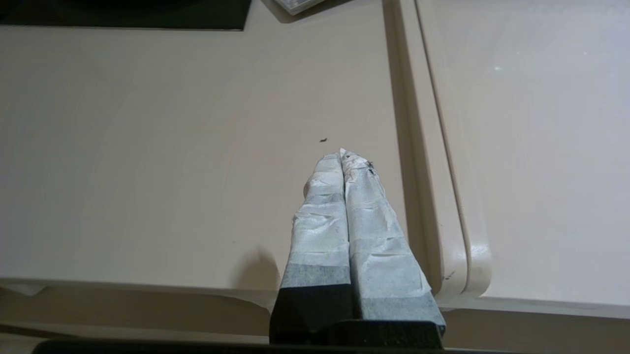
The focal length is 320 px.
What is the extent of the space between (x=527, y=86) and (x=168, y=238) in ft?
1.124

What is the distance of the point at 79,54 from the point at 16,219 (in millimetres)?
179

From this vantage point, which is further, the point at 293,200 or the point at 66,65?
the point at 66,65

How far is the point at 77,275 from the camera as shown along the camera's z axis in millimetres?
230

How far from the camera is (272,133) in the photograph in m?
0.282

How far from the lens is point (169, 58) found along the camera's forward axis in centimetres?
32.5

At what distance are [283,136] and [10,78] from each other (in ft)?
0.950

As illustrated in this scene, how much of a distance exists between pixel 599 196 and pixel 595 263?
0.187 feet

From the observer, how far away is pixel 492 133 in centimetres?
27.4

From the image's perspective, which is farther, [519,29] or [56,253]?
[519,29]

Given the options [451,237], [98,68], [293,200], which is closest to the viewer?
[451,237]

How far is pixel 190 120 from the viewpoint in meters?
0.290

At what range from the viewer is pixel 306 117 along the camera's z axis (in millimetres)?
289

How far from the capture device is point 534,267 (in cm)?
22.1

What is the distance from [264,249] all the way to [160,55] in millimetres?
236

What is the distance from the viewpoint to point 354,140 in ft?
0.908

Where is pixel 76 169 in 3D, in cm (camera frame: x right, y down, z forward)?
(-20.7, -0.7, 27.0)

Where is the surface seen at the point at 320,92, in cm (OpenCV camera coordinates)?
(0.4, -8.2, 30.2)

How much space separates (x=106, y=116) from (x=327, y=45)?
0.225 meters

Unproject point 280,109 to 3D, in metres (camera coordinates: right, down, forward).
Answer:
(-0.033, -0.063, 0.293)

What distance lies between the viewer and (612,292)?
0.682 ft

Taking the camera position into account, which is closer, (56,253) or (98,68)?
(56,253)

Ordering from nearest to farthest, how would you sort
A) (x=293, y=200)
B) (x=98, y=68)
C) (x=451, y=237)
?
(x=451, y=237) → (x=293, y=200) → (x=98, y=68)
